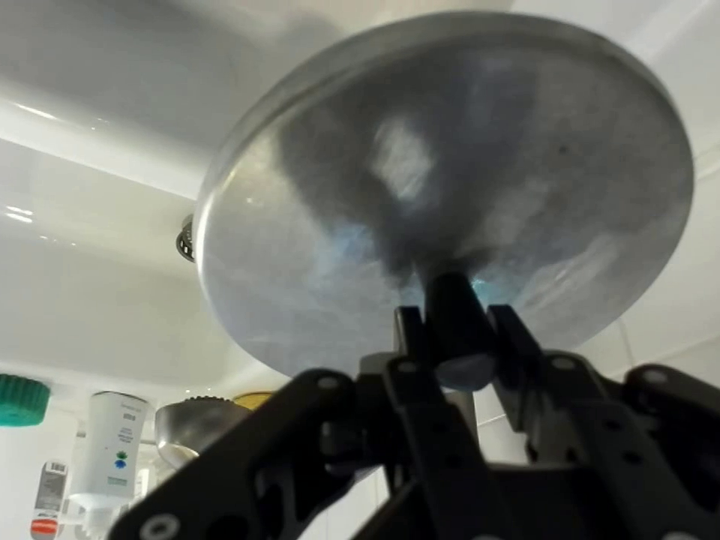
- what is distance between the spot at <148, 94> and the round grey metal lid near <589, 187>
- In the real scene, the spot at <148, 94> and the round grey metal lid near <589, 187> are separated by 36.6cm, point to point.
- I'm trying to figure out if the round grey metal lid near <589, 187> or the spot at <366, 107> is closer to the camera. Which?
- In the comparison between the round grey metal lid near <589, 187> and the spot at <366, 107>, the closer to the camera is the spot at <366, 107>.
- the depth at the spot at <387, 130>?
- The distance between the lens and the spot at <387, 130> is 13.7cm.
